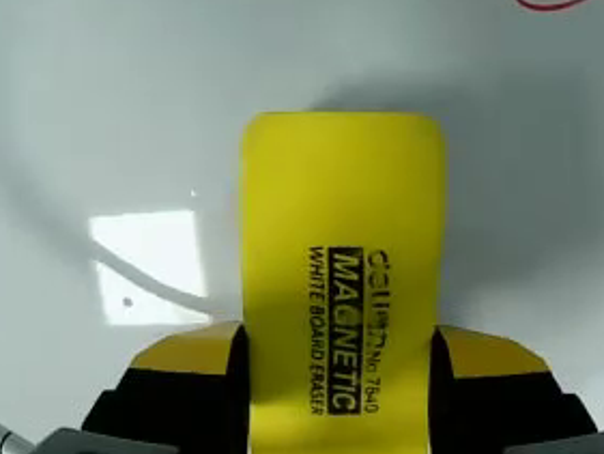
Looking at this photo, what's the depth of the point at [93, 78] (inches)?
6.1 inches
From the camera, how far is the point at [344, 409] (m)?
0.101 meters
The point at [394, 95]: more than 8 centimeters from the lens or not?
yes
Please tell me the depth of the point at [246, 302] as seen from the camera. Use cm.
10.2 centimeters
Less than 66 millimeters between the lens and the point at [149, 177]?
no
